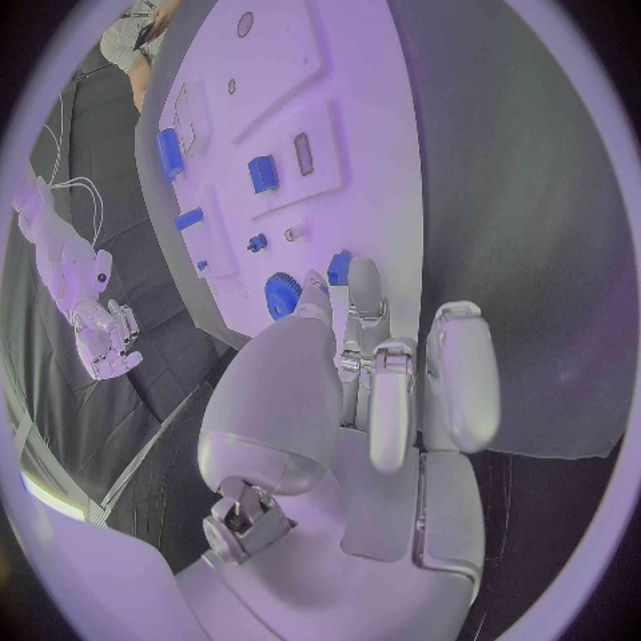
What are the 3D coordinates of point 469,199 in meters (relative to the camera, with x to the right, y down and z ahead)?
(0.092, -0.062, 0.082)

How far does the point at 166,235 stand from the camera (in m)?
0.390

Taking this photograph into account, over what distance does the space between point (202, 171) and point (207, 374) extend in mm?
1332

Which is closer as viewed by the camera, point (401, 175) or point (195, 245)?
point (401, 175)

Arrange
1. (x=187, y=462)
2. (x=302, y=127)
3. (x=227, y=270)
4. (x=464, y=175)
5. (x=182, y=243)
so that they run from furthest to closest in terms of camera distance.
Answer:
(x=187, y=462) → (x=182, y=243) → (x=227, y=270) → (x=302, y=127) → (x=464, y=175)

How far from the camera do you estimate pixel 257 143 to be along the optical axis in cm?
12.5

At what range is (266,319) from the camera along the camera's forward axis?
25.4 cm

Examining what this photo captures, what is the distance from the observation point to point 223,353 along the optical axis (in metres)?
1.336

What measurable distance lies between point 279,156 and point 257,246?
0.255 ft

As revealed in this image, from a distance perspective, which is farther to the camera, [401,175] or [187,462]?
[187,462]

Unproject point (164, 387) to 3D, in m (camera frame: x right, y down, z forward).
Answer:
(-1.069, 0.356, 0.909)

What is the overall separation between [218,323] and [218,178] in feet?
1.128

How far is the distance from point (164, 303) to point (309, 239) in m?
1.217

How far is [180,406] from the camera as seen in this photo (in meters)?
0.962

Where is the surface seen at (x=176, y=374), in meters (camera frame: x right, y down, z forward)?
(-1.021, 0.293, 0.995)

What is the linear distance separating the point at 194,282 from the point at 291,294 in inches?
15.42

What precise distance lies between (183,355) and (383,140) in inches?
56.35

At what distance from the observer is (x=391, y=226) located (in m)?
0.114

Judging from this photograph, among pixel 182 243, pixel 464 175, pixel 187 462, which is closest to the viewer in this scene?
pixel 464 175

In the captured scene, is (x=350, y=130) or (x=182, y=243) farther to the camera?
(x=182, y=243)

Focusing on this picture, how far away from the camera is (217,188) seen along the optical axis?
0.587ft

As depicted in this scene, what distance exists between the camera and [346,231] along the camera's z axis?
0.134 meters

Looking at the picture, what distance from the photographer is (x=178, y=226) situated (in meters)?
0.183
